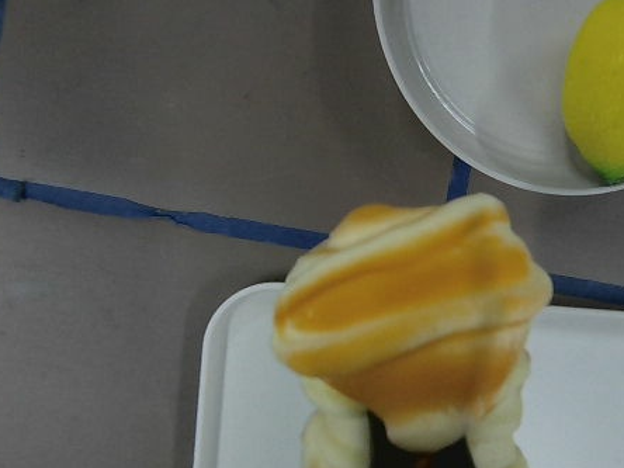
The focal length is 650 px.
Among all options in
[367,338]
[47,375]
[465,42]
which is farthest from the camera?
[47,375]

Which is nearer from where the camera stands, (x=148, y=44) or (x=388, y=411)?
(x=388, y=411)

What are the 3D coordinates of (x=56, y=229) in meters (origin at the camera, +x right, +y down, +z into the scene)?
(-0.126, -0.002, 0.335)

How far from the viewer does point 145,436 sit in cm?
34.8

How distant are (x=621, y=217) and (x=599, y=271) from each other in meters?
0.03

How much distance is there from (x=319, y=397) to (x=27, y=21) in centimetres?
26.2

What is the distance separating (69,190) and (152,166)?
4.2 centimetres

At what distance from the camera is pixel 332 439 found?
15.0 centimetres

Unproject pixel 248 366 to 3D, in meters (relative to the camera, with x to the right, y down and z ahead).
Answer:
(-0.033, 0.068, 0.342)

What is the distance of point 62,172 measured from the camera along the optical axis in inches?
13.07

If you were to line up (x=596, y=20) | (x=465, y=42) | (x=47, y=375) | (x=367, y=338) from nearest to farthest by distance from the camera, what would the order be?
(x=367, y=338), (x=596, y=20), (x=465, y=42), (x=47, y=375)

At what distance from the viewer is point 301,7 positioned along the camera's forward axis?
32.2cm

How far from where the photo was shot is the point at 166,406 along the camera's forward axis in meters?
0.35

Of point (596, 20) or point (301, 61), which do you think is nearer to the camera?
point (596, 20)

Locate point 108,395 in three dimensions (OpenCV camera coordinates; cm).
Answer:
(-10.3, 8.2, 34.6)

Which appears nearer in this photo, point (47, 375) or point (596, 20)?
point (596, 20)

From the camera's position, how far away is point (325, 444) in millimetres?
151

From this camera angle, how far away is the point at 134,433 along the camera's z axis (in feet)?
1.14

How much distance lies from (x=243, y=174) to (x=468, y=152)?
0.11 m

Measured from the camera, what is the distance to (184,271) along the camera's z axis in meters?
0.34

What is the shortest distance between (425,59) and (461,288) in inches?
8.25

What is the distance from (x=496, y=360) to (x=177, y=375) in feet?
0.78

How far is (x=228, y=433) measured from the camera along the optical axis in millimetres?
346
